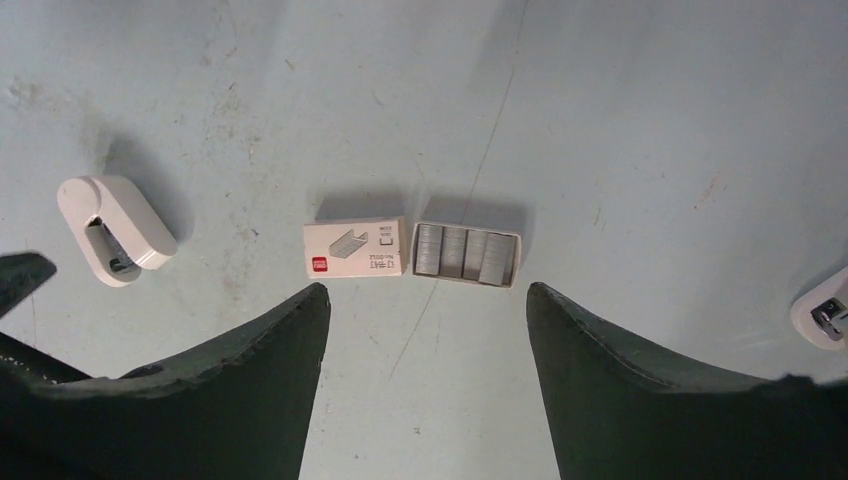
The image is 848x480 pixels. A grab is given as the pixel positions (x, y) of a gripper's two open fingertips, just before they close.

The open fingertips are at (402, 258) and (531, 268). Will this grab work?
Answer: No

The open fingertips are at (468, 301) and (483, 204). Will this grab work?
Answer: Yes

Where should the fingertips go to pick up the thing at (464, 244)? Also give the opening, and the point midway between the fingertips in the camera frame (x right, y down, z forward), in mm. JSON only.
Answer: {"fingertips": [[461, 297], [470, 204]], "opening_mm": 52, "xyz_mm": [21, 6, 238]}

